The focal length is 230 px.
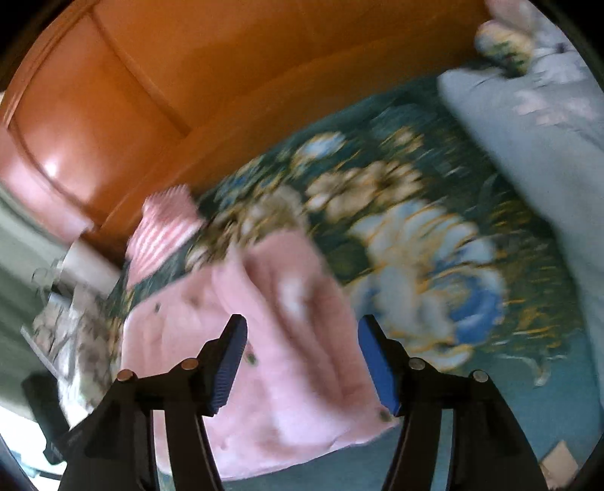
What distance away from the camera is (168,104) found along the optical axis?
0.27m

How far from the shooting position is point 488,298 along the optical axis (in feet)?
0.59

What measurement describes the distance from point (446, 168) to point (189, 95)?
16.22 inches

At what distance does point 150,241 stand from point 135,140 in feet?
0.63

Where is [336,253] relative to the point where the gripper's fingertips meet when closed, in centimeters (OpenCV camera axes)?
(4.0, -4.3, 14.1)

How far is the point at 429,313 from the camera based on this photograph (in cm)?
20.3

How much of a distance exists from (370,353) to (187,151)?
1.412 ft

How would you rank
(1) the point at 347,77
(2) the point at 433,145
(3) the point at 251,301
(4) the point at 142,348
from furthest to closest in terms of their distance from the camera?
(1) the point at 347,77
(2) the point at 433,145
(4) the point at 142,348
(3) the point at 251,301

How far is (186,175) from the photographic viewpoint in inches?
15.45

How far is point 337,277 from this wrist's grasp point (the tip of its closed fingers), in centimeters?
13.5

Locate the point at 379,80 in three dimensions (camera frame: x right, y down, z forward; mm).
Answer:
(167, -379, 364)

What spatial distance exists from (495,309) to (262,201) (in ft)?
1.14

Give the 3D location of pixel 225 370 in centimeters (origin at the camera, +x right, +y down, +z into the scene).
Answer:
(-3.0, 4.4, 8.1)

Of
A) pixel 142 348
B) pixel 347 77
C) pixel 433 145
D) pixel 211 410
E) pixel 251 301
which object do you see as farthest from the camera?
pixel 347 77

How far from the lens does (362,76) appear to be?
1.151 feet

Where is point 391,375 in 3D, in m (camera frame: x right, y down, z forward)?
(0.032, 0.041, 0.070)

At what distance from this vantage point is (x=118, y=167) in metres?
0.30

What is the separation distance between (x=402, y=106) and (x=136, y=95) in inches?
18.54

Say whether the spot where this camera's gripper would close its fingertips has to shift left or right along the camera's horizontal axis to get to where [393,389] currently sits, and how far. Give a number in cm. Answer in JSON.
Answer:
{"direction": "right", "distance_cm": 3.0}

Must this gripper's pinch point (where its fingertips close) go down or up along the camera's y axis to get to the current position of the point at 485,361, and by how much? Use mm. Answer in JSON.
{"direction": "down", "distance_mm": 62}

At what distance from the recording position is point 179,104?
0.28 m

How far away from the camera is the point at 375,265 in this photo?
0.808 feet

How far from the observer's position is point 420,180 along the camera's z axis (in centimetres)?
26.6

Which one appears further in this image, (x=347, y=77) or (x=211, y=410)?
(x=347, y=77)

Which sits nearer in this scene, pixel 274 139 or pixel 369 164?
pixel 369 164

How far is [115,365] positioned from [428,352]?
532mm
